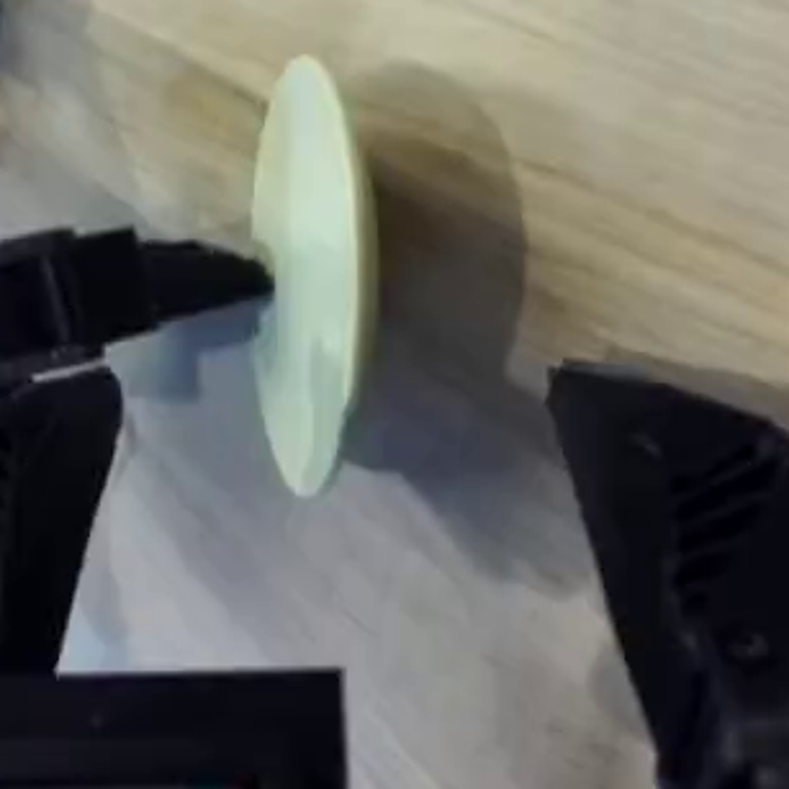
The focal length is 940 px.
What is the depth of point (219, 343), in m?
0.32
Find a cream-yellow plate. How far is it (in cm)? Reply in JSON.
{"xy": [312, 191], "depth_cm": 23.5}
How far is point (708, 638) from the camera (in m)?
0.16
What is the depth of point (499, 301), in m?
0.24
